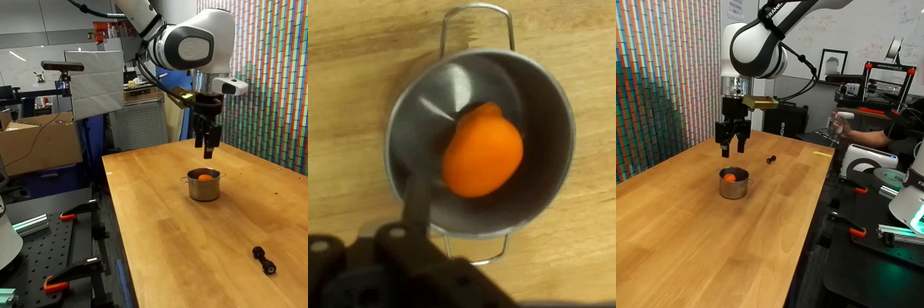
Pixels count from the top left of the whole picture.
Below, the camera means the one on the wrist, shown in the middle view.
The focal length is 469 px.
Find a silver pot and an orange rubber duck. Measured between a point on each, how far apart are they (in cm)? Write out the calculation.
Silver pot: at (551, 128), depth ≈ 25.7 cm
Orange rubber duck: at (483, 156), depth ≈ 25.6 cm
Gap across the image ≈ 4.1 cm
Depth gap = 25.7 - 25.6 = 0.1 cm
Total distance = √(gap across the image² + depth gap²) = √(4.1² + 0.1²) = 4.1 cm
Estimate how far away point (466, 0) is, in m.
0.274
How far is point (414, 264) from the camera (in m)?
0.103
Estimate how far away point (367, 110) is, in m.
0.282
